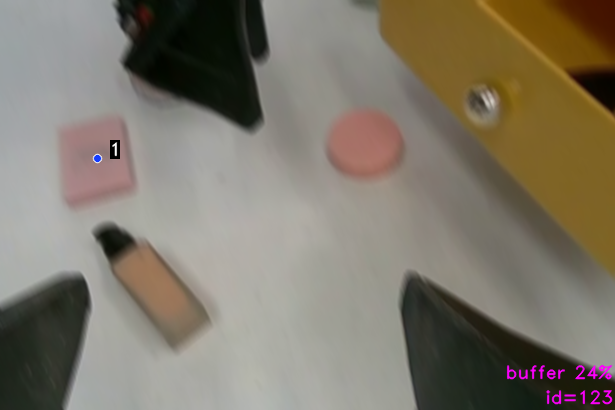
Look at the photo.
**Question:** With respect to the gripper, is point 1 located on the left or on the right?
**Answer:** left

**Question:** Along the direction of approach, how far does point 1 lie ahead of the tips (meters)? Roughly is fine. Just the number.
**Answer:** 0.25

